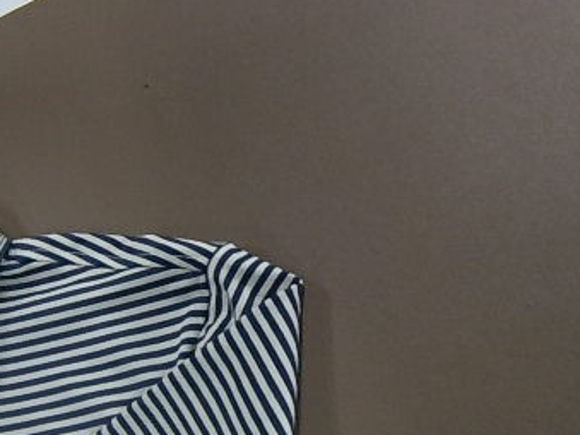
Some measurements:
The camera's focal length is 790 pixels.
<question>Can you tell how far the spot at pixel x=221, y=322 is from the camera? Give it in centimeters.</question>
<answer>~33.9 centimeters</answer>
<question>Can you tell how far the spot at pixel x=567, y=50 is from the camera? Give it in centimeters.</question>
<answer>~32.1 centimeters</answer>
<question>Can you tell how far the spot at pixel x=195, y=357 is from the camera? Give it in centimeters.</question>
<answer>~33.5 centimeters</answer>
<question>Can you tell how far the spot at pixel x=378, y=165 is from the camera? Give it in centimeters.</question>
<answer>~33.7 centimeters</answer>
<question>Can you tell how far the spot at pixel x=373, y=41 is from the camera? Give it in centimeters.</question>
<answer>~35.4 centimeters</answer>
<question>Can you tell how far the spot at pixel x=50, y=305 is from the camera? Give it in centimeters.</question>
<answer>~37.1 centimeters</answer>
